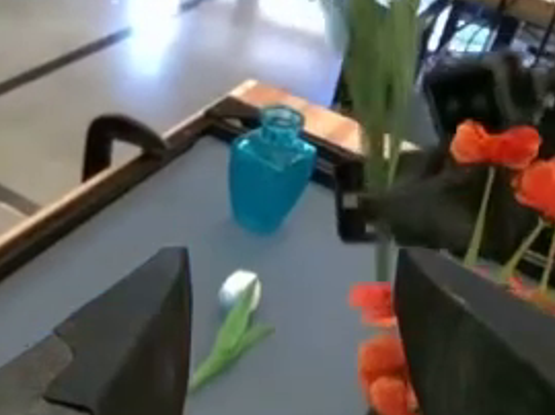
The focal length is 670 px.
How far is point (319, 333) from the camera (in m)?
0.602
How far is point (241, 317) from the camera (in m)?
0.572
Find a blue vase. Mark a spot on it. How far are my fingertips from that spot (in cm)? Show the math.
Where the fingertips would meet: pixel (294, 281), depth ≈ 11.0 cm
Blue vase: pixel (274, 159), depth ≈ 66.3 cm
Forward = object depth − fingertip depth = 66.3 − 11.0 = 55.3 cm
Right of the fingertips ≈ 3.1 cm
Down from the fingertips ≈ -2.5 cm
Straight-line distance = √(forward² + right² + down²) = √(55.3² + 3.1² + (-2.5)²) = 55.4 cm
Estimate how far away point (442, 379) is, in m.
0.087
